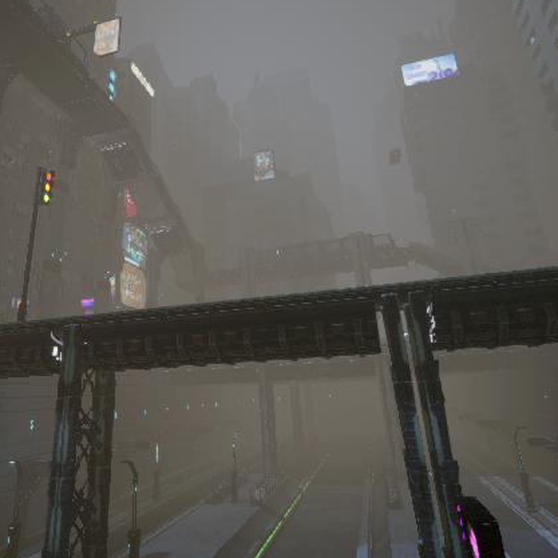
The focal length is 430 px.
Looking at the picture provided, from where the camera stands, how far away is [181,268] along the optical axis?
66.8m

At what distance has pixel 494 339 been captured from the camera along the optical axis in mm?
15314

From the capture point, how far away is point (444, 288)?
52.3 feet

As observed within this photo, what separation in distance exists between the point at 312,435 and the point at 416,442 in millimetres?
71495

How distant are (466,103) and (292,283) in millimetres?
46269

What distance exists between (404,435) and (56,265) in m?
37.7

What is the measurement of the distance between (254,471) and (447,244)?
4810cm

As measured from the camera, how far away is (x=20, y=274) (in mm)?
45293

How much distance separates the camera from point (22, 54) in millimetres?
33667

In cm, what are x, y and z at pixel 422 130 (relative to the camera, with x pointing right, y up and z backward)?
(2620, 2803, -8076)

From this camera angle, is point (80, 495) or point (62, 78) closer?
point (80, 495)

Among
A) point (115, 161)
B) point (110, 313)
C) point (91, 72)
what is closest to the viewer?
point (110, 313)

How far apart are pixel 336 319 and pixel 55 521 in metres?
13.2

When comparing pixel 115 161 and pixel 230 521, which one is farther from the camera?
pixel 115 161

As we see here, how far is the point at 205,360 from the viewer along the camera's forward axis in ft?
56.1

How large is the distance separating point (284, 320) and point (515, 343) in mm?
7741

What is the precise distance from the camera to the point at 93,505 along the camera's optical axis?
17.9 m

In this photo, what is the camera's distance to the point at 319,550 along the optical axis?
3075cm

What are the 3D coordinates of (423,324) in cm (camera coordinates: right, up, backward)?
(484, -146, -1557)

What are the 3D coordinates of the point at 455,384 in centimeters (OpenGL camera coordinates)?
(3167, -1875, -8492)

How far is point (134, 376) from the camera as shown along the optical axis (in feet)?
155

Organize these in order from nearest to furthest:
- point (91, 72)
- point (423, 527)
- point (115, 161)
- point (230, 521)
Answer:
1. point (423, 527)
2. point (230, 521)
3. point (115, 161)
4. point (91, 72)

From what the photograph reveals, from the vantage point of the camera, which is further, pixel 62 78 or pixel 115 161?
pixel 115 161
